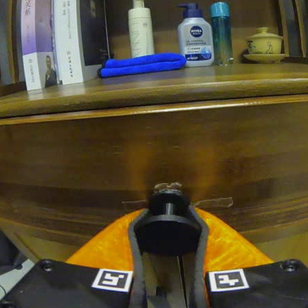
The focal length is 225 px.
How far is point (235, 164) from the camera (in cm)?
13.3
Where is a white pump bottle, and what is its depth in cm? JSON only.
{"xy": [139, 28], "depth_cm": 37.5}
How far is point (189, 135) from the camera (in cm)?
12.8
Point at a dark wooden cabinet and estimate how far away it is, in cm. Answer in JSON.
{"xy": [71, 141], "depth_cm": 13.1}
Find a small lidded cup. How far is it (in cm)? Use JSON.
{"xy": [264, 44], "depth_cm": 37.8}
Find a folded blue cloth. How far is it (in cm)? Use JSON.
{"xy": [141, 65], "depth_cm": 33.3}
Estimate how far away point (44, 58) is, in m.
0.301
